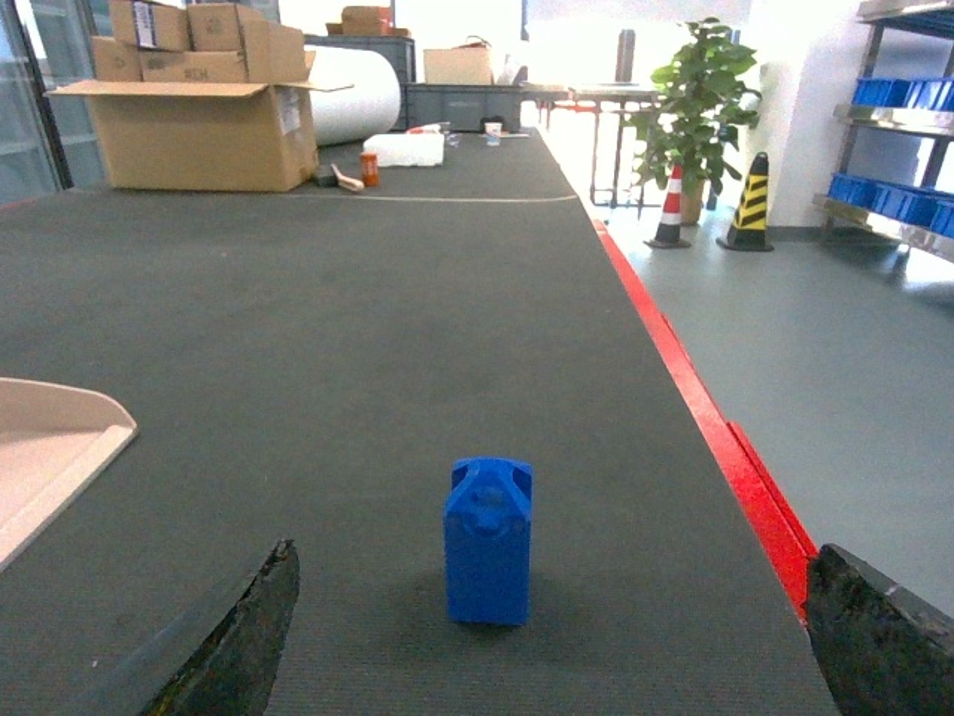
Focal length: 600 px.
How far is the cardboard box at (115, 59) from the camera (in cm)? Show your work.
Physical size ≈ 9.7 cm
Endpoints: (94, 59), (139, 59)
Size in the image = 139 − 94 = 45 px
Distance from the camera = focal length × physical size ÷ size in the image = 600 × 9.7 ÷ 45 = 129.3 cm
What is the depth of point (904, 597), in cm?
8.1
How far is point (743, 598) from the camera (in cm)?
34.7
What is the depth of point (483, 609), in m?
0.310
